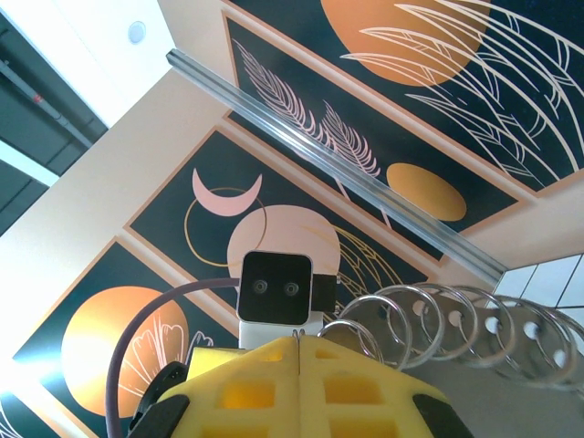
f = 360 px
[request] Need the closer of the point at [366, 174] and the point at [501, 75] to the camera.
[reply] the point at [501, 75]
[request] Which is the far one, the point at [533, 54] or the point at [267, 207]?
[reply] the point at [267, 207]
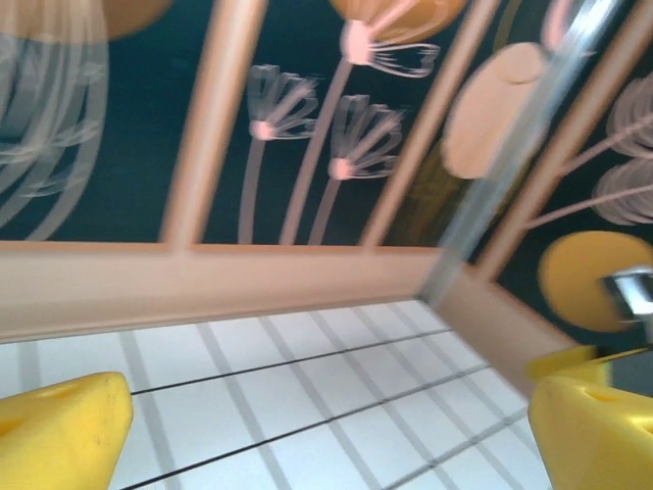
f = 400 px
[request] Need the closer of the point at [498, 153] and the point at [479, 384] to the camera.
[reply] the point at [479, 384]
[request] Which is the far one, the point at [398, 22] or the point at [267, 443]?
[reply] the point at [398, 22]
